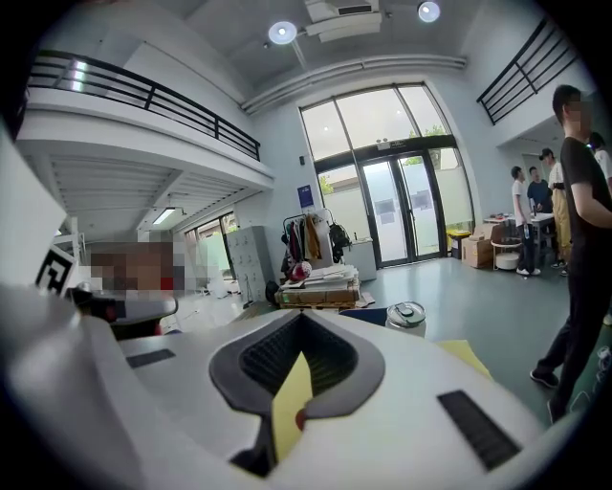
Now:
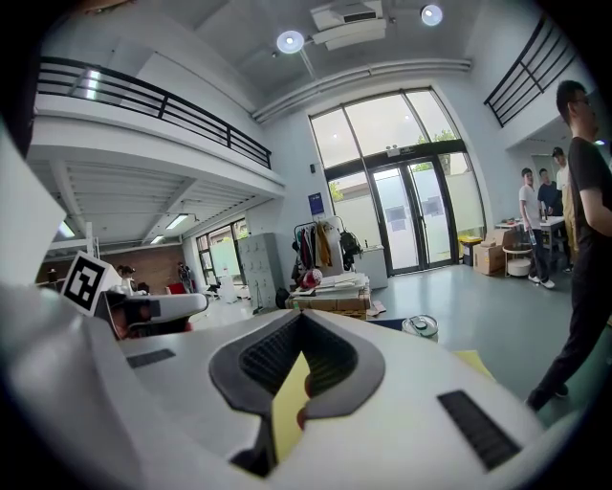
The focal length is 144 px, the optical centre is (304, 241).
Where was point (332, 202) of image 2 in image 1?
[321, 194]
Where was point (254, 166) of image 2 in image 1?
[243, 157]
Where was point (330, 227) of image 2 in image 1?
[319, 219]
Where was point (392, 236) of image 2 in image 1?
[381, 229]
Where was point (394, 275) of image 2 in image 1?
[383, 267]
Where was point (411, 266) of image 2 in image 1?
[400, 259]
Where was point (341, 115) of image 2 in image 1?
[332, 107]
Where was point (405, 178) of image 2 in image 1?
[395, 172]
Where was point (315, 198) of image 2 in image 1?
[304, 190]
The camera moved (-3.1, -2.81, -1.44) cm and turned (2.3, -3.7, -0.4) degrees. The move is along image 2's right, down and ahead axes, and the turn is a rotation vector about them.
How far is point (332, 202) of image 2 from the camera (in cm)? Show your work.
Match in image 1: (321, 194)
Lens distortion: small
With the camera's turn undone = (321, 194) rotated by (-2.3, 3.7, 0.4) degrees = (331, 200)
Parallax in y = 200 - 202 = -2 px, too small to triangulate
Depth ≈ 316.1 cm
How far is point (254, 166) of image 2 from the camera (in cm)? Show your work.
Match in image 1: (243, 157)
Lens distortion: too large to triangulate
Depth ≈ 235.5 cm
